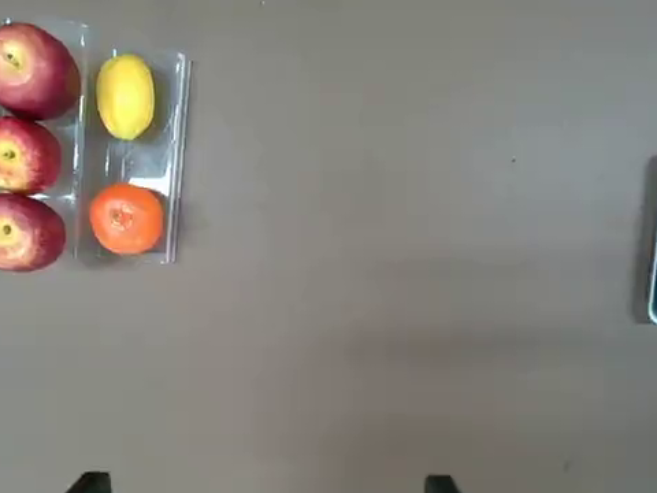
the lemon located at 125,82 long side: 8.0 cm.
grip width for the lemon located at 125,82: 5.5 cm.
